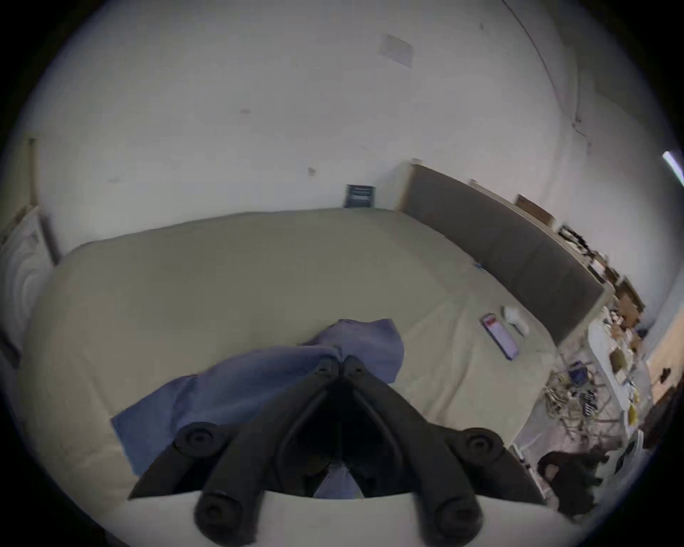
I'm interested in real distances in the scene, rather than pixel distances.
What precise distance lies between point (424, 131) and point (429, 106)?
0.574ft

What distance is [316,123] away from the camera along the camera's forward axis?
2.473ft

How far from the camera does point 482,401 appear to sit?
32.7 centimetres

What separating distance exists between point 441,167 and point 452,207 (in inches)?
23.87

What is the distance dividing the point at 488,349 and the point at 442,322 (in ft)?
0.547

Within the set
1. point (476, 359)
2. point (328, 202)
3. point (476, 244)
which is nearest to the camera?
point (476, 359)

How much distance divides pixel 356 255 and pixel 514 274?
63.5 centimetres

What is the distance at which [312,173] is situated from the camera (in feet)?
2.998

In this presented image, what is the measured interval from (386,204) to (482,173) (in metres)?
1.107

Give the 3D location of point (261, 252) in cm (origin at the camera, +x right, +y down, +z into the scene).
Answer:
(-25.9, -7.0, 61.0)

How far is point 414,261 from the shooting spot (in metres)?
0.708

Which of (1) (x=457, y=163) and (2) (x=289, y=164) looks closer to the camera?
(2) (x=289, y=164)

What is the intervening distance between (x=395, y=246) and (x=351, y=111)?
69.8cm

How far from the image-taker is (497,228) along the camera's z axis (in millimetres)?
655

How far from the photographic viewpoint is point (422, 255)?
2.464ft

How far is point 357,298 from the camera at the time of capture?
1.715ft

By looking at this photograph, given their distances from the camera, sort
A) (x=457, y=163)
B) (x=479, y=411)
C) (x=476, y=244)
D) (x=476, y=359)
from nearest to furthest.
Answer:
(x=479, y=411) → (x=476, y=359) → (x=476, y=244) → (x=457, y=163)

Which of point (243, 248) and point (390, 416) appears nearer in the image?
point (390, 416)

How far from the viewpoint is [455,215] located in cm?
83.7

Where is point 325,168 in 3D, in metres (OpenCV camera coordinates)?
(-0.087, -0.533, 0.922)

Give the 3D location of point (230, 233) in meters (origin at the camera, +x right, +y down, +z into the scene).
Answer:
(-0.424, -0.157, 0.681)

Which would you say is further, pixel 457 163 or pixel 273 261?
pixel 457 163

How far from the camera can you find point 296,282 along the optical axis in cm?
53.0
